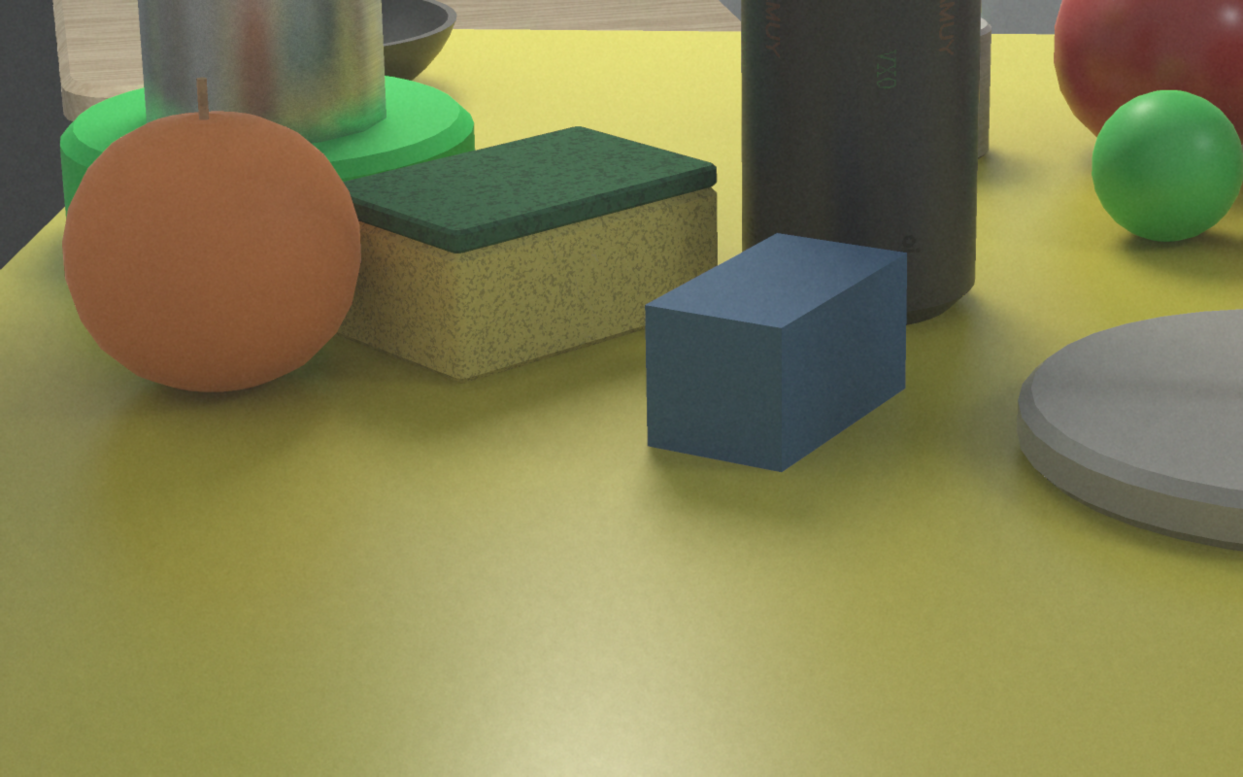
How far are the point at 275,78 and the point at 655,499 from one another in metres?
0.217

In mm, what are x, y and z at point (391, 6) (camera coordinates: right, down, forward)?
(-81, -135, 1078)

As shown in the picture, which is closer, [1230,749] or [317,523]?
[1230,749]

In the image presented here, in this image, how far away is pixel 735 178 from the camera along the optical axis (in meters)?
0.943

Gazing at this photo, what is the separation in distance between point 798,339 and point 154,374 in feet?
0.532

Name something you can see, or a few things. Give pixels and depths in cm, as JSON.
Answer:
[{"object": "ball", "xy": [1167, 165], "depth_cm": 84.7}]

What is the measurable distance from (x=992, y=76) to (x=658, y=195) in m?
0.295

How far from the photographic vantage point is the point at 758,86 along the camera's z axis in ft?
2.598

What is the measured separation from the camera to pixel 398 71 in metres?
1.018

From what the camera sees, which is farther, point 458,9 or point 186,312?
point 458,9

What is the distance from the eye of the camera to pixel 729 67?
107.8 cm

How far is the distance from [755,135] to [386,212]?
10.0cm

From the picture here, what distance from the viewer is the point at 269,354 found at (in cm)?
74.4

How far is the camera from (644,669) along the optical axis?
607 mm

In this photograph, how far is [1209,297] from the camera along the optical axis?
82.3 centimetres

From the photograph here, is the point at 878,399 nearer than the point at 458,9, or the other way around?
the point at 878,399

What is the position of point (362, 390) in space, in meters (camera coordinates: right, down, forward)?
(-0.065, 0.001, 0.765)

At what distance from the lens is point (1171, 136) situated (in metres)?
0.848
